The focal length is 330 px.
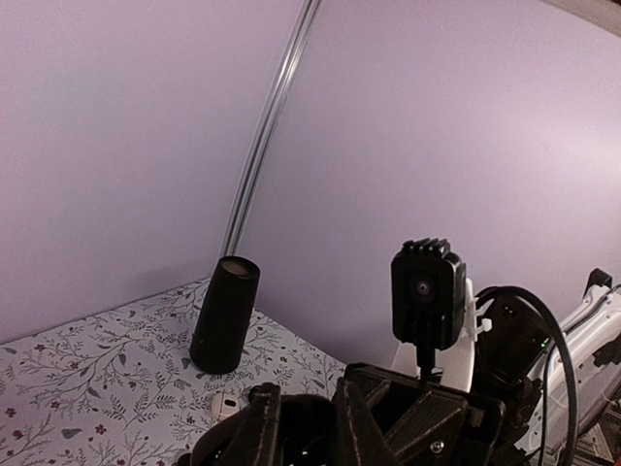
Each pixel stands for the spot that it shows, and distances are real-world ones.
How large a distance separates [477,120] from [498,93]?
7.6 cm

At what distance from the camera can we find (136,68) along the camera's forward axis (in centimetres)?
43.9

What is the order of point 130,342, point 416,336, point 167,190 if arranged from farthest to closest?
1. point 167,190
2. point 130,342
3. point 416,336

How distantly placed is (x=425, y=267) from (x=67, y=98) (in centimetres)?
49.7

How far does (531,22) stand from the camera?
49.7cm

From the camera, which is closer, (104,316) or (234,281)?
(234,281)

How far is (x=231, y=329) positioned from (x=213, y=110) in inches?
16.92

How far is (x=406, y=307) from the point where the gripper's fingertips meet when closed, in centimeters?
8.2

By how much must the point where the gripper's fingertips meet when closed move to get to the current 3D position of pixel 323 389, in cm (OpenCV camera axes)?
(3.2, 27.2, 51.8)

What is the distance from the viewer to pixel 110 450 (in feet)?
1.062

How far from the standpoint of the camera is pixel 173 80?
0.514 m

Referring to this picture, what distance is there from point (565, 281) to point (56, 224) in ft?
3.098

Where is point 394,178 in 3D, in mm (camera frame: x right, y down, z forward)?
(184, -106, 680)

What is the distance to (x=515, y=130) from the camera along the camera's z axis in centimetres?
55.4

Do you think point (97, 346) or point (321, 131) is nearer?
point (97, 346)

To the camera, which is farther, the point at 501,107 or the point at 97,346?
the point at 501,107

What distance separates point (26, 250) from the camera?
1.272ft

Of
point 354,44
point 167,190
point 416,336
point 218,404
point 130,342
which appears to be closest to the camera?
point 416,336

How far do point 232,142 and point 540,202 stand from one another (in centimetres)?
67.8

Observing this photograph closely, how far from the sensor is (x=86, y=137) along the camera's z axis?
0.420 metres

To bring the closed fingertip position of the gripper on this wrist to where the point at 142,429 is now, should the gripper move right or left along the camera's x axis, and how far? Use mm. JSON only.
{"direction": "left", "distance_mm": 242}

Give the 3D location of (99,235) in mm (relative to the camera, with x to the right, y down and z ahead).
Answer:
(-370, 13, 511)

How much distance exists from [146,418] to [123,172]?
0.407 metres

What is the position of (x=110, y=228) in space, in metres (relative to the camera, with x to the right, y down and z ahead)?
(-0.358, 0.001, 0.529)

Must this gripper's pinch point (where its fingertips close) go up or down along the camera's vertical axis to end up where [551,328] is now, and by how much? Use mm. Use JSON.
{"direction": "down", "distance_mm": 20}

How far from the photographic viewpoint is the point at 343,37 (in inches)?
27.24

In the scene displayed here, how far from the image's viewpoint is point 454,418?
4.92 inches
